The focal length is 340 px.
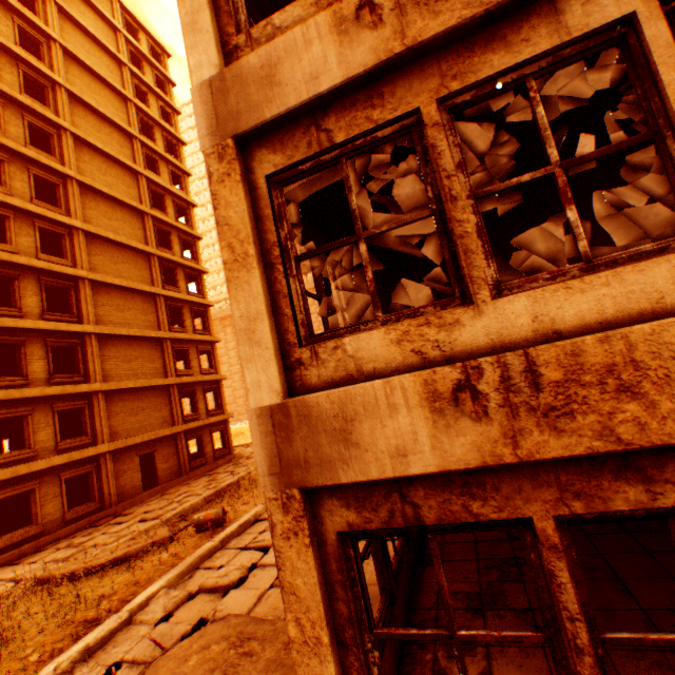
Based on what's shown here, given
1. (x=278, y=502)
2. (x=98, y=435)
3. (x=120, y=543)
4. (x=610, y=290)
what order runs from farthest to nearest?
(x=98, y=435)
(x=120, y=543)
(x=278, y=502)
(x=610, y=290)

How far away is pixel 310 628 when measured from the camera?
2.49 metres

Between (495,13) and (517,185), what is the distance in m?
1.20

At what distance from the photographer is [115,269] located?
808 inches

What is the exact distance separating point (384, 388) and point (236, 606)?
5.95 m

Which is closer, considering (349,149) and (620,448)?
(620,448)

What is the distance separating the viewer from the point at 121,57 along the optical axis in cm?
2492

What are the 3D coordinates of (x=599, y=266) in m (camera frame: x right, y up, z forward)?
(1.70, 0.46, 2.19)

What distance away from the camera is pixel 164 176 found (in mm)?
26688

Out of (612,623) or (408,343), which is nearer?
(408,343)

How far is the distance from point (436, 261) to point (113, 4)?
35072mm

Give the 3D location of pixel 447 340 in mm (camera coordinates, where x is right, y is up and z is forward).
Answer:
(787, -19, 2410)

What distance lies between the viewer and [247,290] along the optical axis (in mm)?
2832

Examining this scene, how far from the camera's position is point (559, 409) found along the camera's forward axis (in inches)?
81.1

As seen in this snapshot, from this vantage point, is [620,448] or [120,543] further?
[120,543]

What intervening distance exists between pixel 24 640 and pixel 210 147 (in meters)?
8.69

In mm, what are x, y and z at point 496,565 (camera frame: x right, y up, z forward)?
(2341, -3367, 4977)

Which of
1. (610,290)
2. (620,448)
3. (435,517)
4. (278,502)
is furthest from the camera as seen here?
(278,502)

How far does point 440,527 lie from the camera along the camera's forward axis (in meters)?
2.41

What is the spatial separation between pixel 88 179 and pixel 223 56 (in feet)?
73.5

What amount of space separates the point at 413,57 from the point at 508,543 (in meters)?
6.57

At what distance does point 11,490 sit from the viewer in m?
13.4

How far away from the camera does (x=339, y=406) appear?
2514 millimetres
